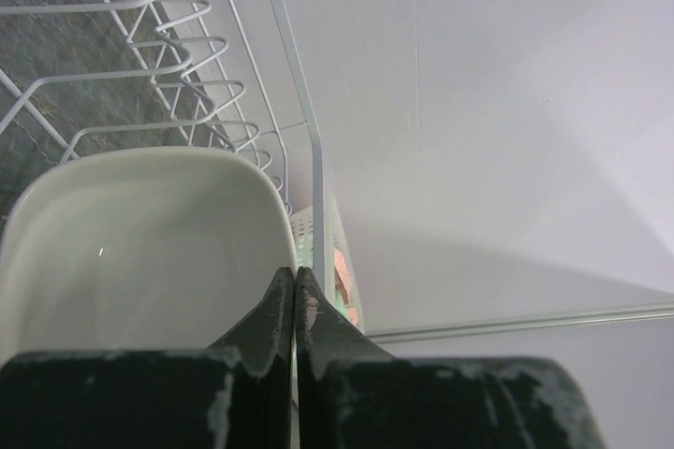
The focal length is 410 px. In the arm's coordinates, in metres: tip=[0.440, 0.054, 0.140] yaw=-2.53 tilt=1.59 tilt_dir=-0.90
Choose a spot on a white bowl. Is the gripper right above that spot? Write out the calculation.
White bowl: pixel (146, 248)
Where the gripper would land: (105, 308)
Offset right in the picture: about -0.007 m (measured parallel to the ground, though from here the point appears right of the landing spot)
Offset up in the picture: about 0.022 m
Picture right, in the arm's axes = (cos(yaw), sin(yaw)) = (cos(-2.53), sin(-2.53)) = (-0.819, -0.574)
Picture up, in the arm's axes = (-sin(yaw), cos(yaw)) = (0.574, -0.819)
Move = offset right * picture right + offset up * picture up = -0.007 * (-0.819, -0.574) + 0.022 * (0.574, -0.819) = (0.018, -0.014) m
Target = tip + move = (0.440, 0.054) + (0.018, -0.014) = (0.458, 0.040) m
Distance to move = sqrt(0.018^2 + (-0.014)^2) = 0.023 m
Lined up (within 0.02 m)? 0.023 >= 0.02, so no
